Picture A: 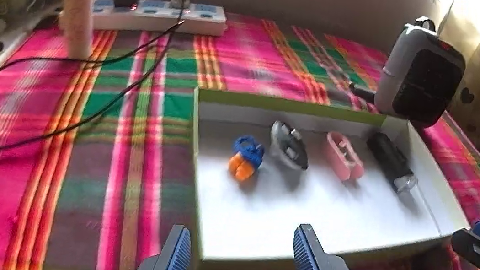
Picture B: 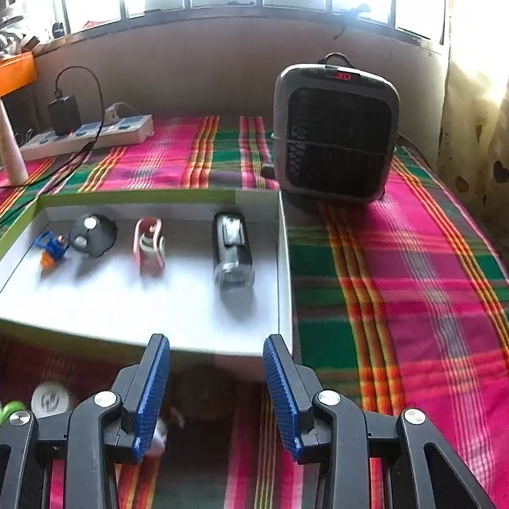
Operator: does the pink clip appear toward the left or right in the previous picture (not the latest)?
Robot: right
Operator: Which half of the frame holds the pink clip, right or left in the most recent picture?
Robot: left
